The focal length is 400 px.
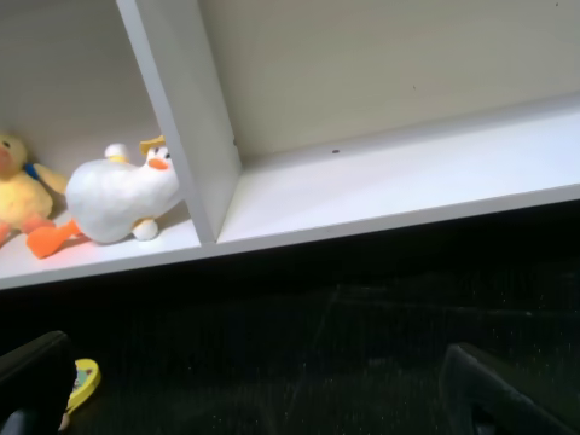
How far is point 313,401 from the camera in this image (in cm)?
27.5

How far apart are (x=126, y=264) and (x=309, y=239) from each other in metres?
0.160

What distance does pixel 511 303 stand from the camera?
1.054 ft

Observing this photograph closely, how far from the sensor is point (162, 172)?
1.090 feet

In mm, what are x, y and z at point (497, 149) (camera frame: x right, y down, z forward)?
(188, -62, 373)

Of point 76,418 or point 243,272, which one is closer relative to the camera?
point 76,418

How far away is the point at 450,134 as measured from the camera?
16.84 inches

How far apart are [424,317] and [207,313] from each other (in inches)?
7.71

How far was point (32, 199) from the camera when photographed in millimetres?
421

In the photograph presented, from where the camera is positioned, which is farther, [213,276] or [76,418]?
[213,276]

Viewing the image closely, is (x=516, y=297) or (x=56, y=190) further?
(x=56, y=190)

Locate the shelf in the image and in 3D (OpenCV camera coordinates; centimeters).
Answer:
[423,157], at (12.7, -5.7, 38.8)

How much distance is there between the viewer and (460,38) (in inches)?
17.16

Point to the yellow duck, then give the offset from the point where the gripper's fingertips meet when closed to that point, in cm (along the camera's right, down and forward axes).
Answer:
(5,187), offset (-30.4, -6.4, 31.0)

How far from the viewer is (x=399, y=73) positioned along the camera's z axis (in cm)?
45.2

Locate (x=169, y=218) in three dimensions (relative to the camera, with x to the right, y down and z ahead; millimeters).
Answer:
(-116, 1, 374)

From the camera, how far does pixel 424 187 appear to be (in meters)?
0.334

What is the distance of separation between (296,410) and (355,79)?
1.144 feet

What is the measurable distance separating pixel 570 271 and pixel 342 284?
0.612ft
